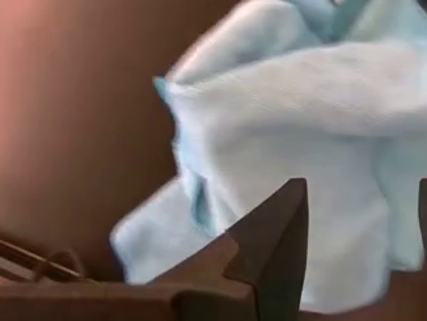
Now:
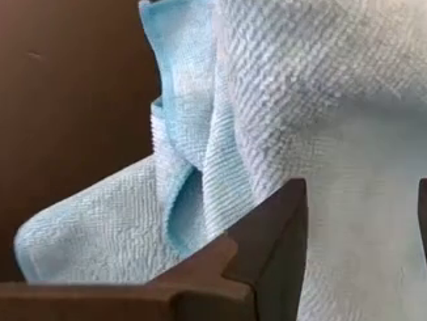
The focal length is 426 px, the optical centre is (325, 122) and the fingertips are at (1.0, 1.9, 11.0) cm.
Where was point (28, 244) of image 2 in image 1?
[119, 241]
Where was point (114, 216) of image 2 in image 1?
[165, 217]
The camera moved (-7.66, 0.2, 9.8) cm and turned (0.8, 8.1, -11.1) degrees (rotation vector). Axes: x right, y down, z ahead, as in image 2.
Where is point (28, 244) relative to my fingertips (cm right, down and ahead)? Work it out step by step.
In image 1: (119, 241)
Lens distortion: small
Corrected for the turn = (119, 241) rotated by (-0.8, -8.1, 11.1) degrees = (16, 206)
Disparity in y = 206 − 244 = -38 px
Pixels from centre = 206 − 122 = 84 px
Depth = (focal length × move down − pixels from centre × move ahead) / disparity = (426 × 0.2 − 84 × 9.8) / (-38) = (85.2 − 823.2) / (-38) = -738 / (-38) = 19.4 cm
Right of the camera ≈ -13.7 cm
Down from the camera ≈ 5.6 cm
From the fingertips = (right, down, depth) − fingertips = (-13.7, 5.6, 19.4) − (1.0, 1.9, 11.0) = (-14.7, 3.7, 8.4) cm
Between the fingers? no
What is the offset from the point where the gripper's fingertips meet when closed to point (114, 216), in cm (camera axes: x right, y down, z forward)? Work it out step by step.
In image 1: (165, 217)
Lens distortion: small
Corrected for the turn = (165, 217) rotated by (-0.8, -8.1, 11.1) degrees = (74, 189)
Disparity in x = 74 − 114 = -40 px
Pixels from centre = 74 − 325 = -251 px
Depth = (focal length × move right − pixels from centre × move ahead) / disparity = (426 × (-7.66) − (-251) × 9.8) / (-40) = (-3263.16 − (-2459.8)) / (-40) = -803.36 / (-40) = 20.1 cm
Right of the camera = (x − centre x) × depth / focal length = (114 − 325) × 20.1 / 426 = -10.0 cm
Down from the camera = (y − centre y) × depth / focal length = (216 − 122) × 20.1 / 426 = 4.4 cm
From the fingertips = (right, down, depth) − fingertips = (-10.0, 4.4, 20.1) − (1.0, 1.9, 11.0) = (-11.0, 2.5, 9.1) cm
Between the fingers? no
